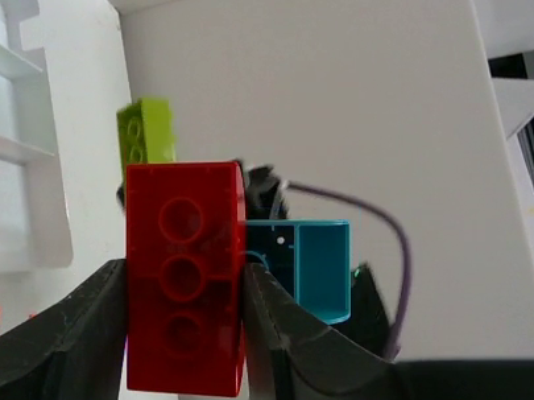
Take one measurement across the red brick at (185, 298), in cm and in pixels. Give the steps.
Physical size ≈ 6.4 cm
Edge pixels: (185, 164), (185, 394)
Size in the image = 394 - 164 = 230 px
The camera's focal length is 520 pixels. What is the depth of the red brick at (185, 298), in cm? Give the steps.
Distance = focal length · physical size / size in the image = 520 · 6.4 / 230 = 14.5 cm
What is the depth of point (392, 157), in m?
0.78
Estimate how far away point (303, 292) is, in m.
0.18
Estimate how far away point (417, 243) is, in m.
0.76
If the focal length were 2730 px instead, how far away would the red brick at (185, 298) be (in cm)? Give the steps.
Distance = focal length · physical size / size in the image = 2730 · 6.4 / 230 = 76.0 cm
